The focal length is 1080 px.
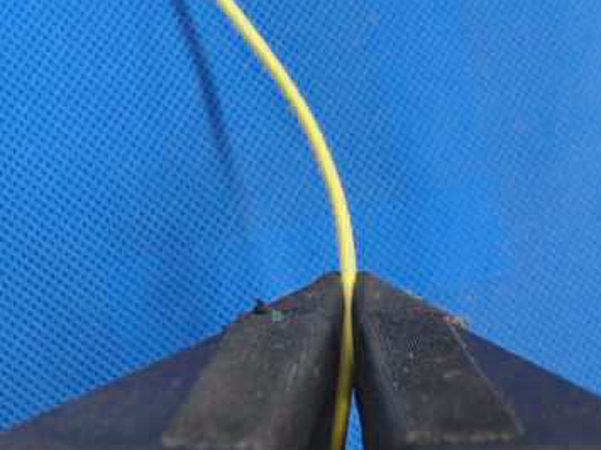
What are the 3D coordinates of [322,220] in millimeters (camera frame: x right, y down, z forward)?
(4, -1, 206)

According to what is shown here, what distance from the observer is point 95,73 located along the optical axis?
19.7 centimetres

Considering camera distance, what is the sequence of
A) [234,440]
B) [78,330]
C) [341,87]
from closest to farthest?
[234,440]
[78,330]
[341,87]

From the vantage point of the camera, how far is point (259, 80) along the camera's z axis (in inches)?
8.11

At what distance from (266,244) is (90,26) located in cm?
5.1

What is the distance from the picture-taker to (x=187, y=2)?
0.669ft

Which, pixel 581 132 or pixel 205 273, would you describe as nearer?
pixel 205 273

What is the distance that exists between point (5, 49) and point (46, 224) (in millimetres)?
32

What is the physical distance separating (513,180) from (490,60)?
25mm

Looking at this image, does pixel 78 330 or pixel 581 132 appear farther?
pixel 581 132

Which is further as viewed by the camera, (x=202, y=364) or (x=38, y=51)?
(x=38, y=51)

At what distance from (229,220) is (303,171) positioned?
0.69 inches

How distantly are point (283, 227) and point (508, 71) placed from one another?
5.9cm

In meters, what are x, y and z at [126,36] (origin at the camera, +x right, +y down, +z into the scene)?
(-0.032, -0.035, 0.200)

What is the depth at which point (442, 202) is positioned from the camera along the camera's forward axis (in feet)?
0.706

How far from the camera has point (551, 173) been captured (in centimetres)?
22.1

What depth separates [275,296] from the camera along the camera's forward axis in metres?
0.202

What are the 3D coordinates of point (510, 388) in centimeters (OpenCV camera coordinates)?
(1.9, 1.4, 9.4)

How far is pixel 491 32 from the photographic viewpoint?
0.221m

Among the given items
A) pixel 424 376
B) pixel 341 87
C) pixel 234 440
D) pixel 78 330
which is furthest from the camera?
pixel 341 87

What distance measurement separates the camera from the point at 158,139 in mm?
198

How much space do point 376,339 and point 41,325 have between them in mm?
88

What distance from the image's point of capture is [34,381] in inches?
7.34
